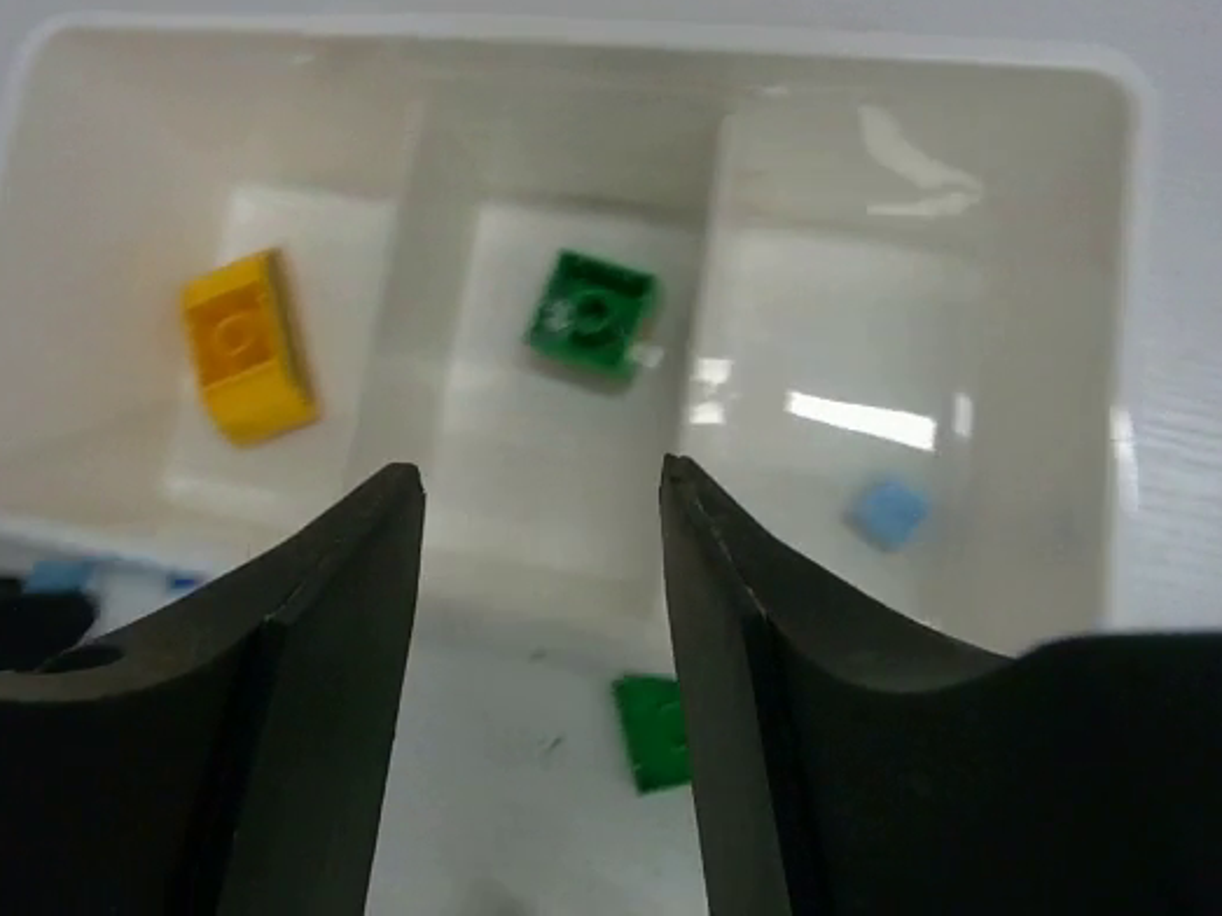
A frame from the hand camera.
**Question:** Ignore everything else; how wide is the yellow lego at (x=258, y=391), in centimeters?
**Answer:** 3.4 cm

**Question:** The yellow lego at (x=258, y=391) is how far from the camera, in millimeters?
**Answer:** 295 mm

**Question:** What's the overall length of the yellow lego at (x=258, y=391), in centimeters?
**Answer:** 5.9 cm

